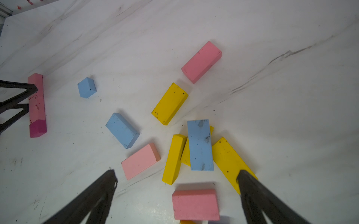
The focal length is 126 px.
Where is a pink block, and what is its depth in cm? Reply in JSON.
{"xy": [195, 203], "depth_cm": 16.8}
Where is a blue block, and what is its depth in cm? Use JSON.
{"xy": [200, 145], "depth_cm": 16.3}
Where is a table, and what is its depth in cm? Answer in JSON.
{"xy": [272, 29], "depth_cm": 19.0}
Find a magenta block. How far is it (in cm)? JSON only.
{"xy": [38, 128], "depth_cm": 27.9}
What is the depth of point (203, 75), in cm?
20.8
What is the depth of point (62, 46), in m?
0.325
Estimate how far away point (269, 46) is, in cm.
18.7
